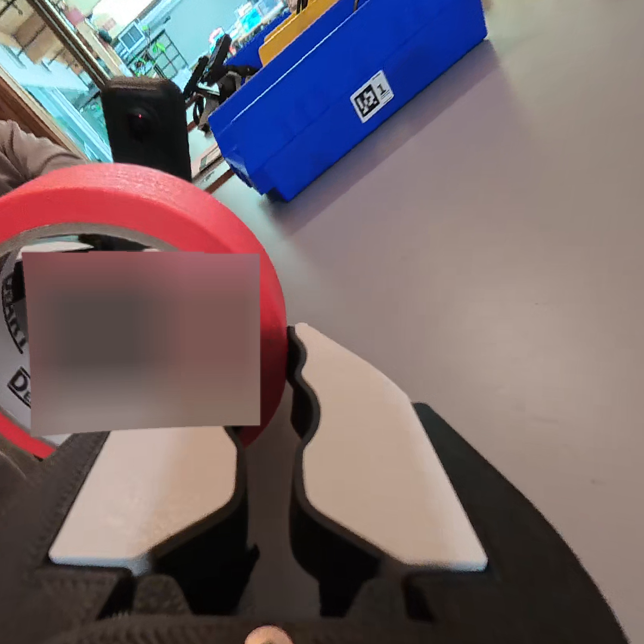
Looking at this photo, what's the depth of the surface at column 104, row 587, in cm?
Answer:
5.5 centimetres
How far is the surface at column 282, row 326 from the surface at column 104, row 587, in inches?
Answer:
3.1 inches
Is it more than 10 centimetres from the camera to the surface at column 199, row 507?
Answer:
No
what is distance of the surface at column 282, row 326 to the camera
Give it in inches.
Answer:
4.8 inches
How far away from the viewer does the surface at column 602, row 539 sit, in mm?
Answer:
135 millimetres
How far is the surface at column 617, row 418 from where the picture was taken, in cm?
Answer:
15.8 centimetres
